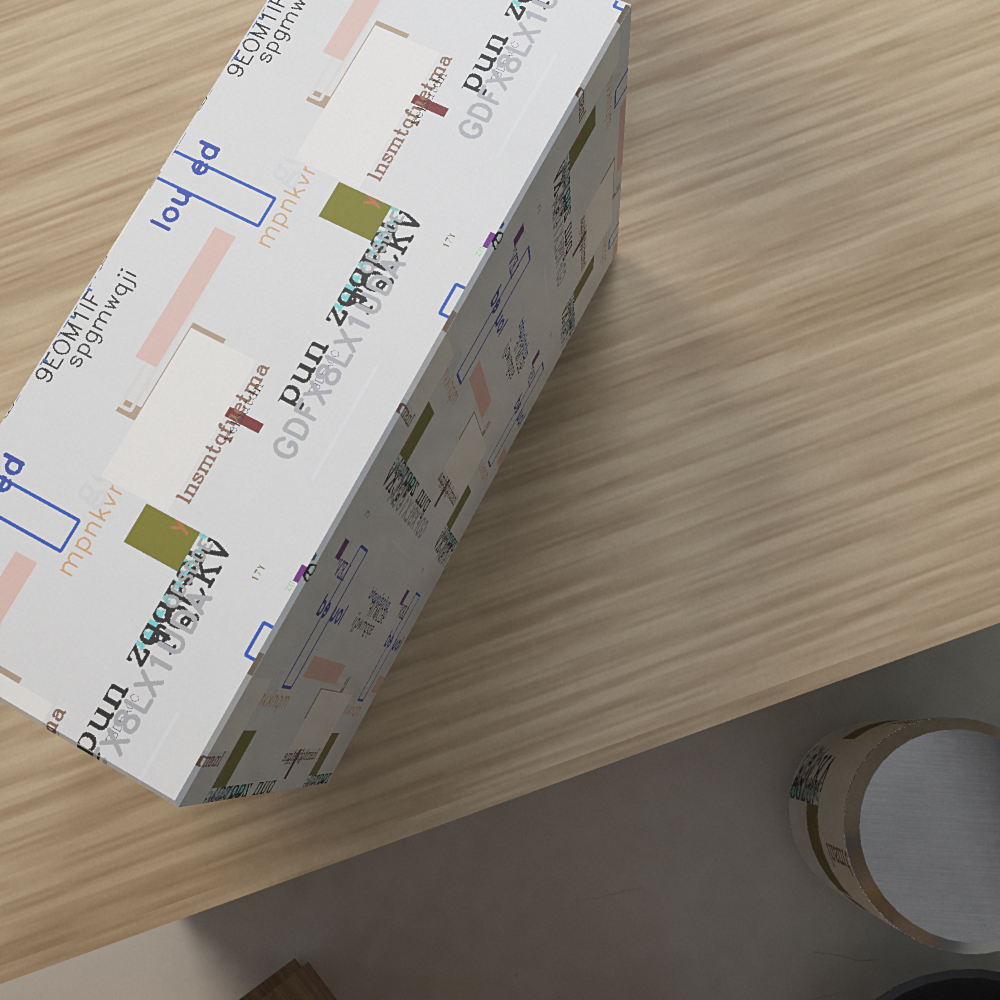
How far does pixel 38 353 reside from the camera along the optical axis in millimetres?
298

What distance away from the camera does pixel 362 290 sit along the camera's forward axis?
0.605ft

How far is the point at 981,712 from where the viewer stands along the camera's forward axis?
46.2cm

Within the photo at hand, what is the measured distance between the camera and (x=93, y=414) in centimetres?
18.3

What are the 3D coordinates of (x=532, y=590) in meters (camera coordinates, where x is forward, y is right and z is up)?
(0.273, 0.008, -0.023)

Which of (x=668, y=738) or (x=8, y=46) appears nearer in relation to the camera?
(x=668, y=738)

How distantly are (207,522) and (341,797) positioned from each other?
0.368ft

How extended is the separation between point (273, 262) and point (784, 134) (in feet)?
0.553

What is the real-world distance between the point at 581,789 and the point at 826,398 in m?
0.248

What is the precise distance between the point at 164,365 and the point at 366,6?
0.075 meters

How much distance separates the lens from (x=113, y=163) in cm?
30.9

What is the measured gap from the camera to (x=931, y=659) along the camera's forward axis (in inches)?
18.45

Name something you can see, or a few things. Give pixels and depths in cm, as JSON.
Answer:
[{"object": "can", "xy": [908, 825], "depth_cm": 35.2}]

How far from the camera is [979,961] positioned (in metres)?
0.442

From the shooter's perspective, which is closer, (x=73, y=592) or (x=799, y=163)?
(x=73, y=592)

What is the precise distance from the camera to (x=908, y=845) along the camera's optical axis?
1.150ft

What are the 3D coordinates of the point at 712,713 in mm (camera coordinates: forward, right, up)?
(263, 51, -52)

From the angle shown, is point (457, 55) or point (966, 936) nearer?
point (457, 55)
